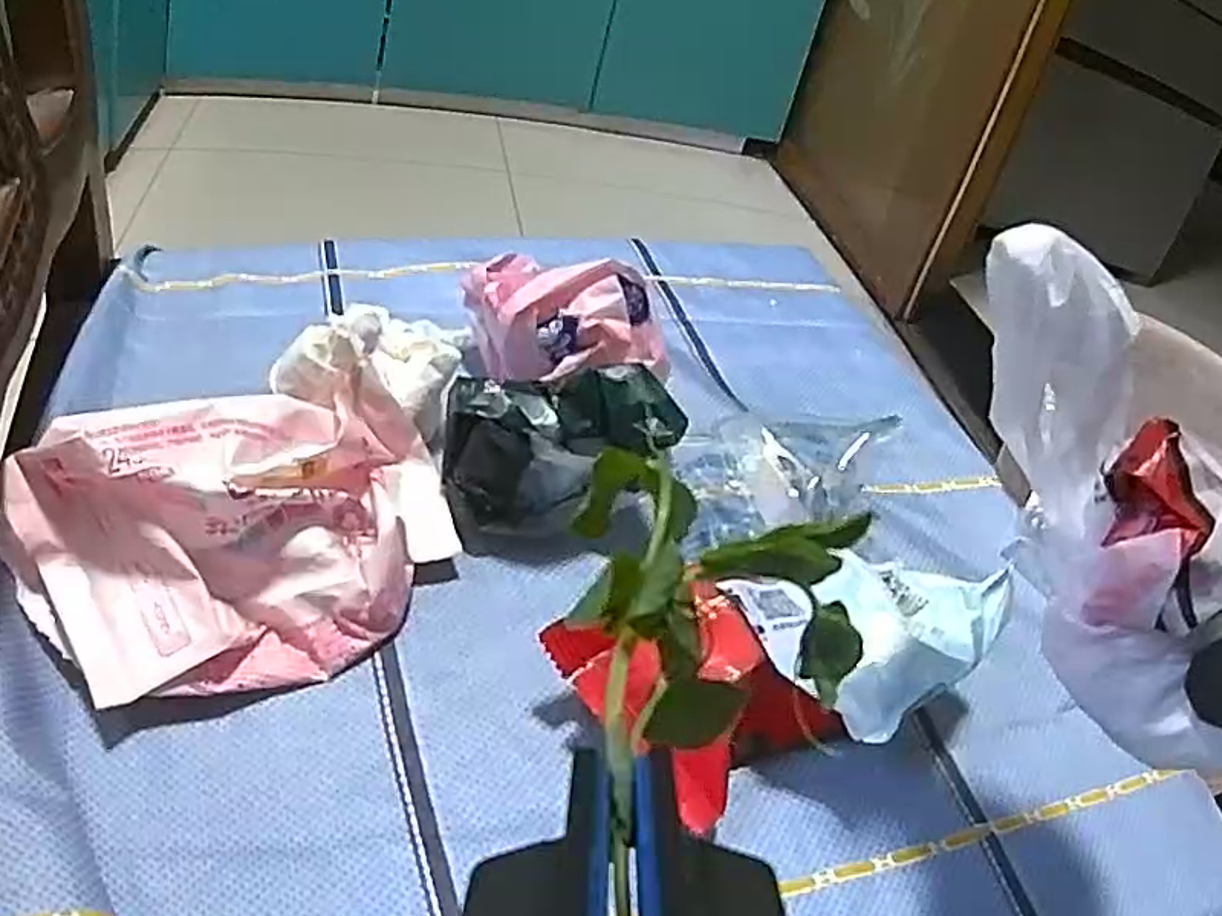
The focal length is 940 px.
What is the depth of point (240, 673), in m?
0.262
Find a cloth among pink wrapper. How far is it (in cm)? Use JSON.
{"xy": [562, 321], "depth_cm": 34.8}
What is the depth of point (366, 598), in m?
0.281
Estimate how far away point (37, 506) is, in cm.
24.5
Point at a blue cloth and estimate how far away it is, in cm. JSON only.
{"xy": [162, 854], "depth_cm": 22.3}
